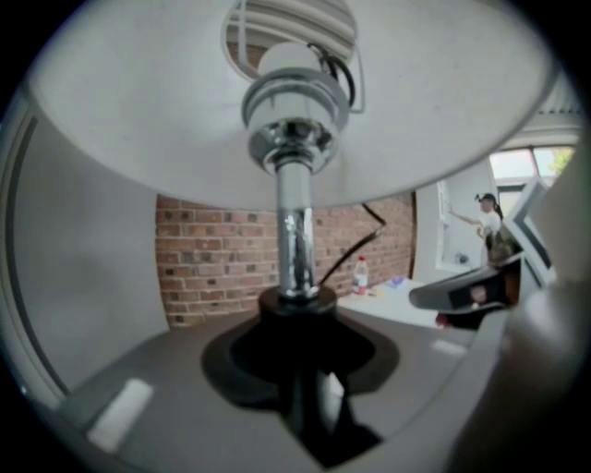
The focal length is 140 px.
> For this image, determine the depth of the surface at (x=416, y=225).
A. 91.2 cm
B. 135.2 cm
B
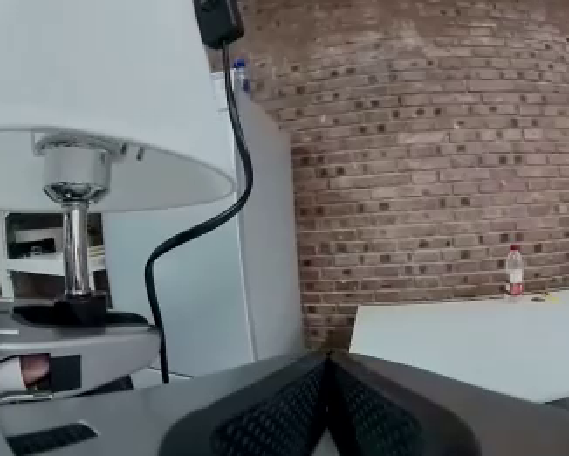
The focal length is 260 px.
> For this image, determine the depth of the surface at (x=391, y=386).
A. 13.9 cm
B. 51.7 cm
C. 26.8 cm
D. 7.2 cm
D
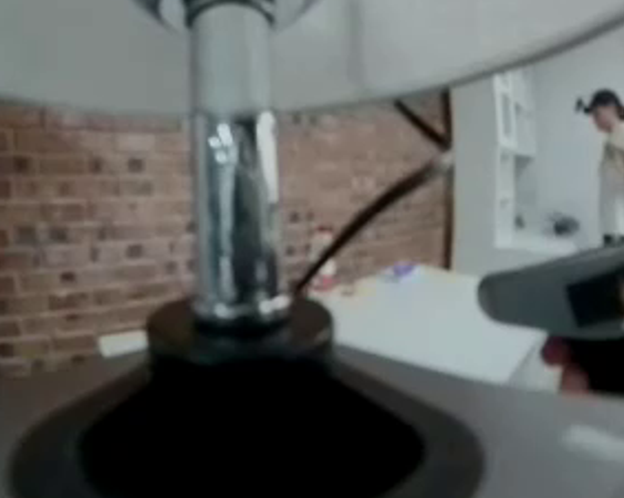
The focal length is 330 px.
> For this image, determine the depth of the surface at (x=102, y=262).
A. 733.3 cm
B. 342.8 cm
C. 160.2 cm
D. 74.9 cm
D
